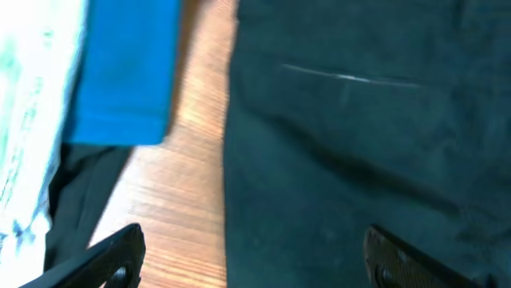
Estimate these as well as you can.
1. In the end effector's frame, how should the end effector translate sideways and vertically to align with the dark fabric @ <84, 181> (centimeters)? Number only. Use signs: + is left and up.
[+13.1, -3.9]
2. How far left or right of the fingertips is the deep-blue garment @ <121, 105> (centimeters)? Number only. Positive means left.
+9.2
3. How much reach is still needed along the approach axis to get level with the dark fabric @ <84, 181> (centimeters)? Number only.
9.3
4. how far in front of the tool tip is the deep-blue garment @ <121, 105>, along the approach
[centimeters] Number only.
10.1
